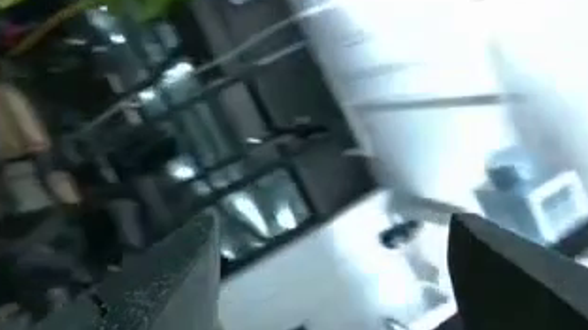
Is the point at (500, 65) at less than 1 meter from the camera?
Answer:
No.
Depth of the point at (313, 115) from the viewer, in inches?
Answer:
129.7 inches.
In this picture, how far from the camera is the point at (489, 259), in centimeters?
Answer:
8.9 centimeters.
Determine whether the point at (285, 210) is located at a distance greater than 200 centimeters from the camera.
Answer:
Yes.
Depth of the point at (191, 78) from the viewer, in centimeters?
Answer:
294.1 centimeters.
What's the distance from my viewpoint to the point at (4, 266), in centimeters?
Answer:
54.8 centimeters.
